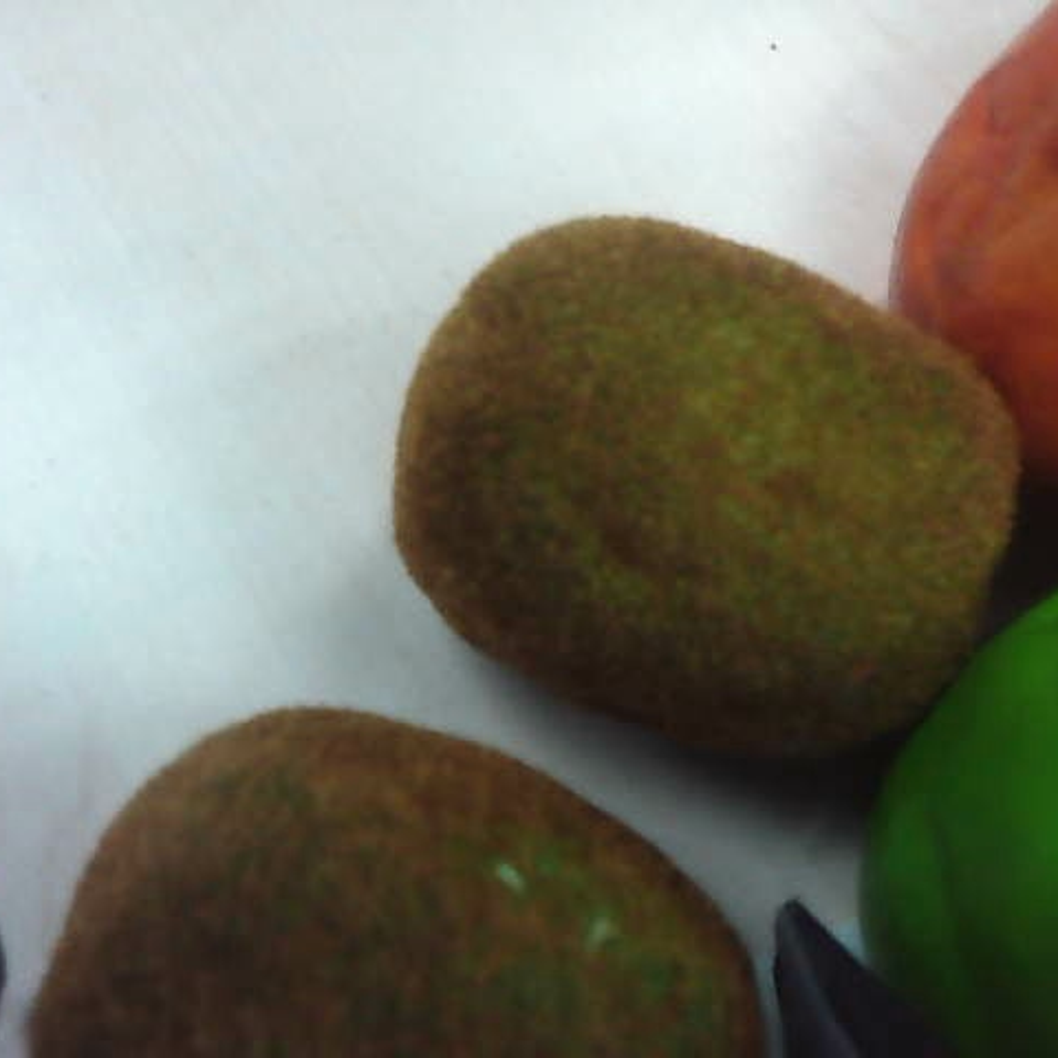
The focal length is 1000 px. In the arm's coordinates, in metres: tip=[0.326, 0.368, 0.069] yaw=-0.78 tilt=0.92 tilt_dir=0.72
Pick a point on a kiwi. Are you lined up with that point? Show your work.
Kiwi: pixel (708, 494)
Where the gripper would land if it went straight down: (384, 916)
Gap right in the image ~ 0.028 m
Gap up in the image ~ 0.039 m
Image right, in the arm's axes = (cos(yaw), sin(yaw)) = (cos(-0.78), sin(-0.78)) = (0.711, -0.703)
Image up, in the arm's axes = (-sin(yaw), cos(yaw)) = (0.703, 0.711)
Move = gap right * image right + gap up * image up = 0.028 * (0.711, -0.703) + 0.039 * (0.703, 0.711) = (0.047, 0.008) m
Goal = tip + move = (0.326, 0.368) + (0.047, 0.008) = (0.373, 0.376) m
Length of the move = sqrt(0.047**2 + 0.008**2) = 0.048 m
Lined up (within 0.02 m)? 0.048 >= 0.02, so no
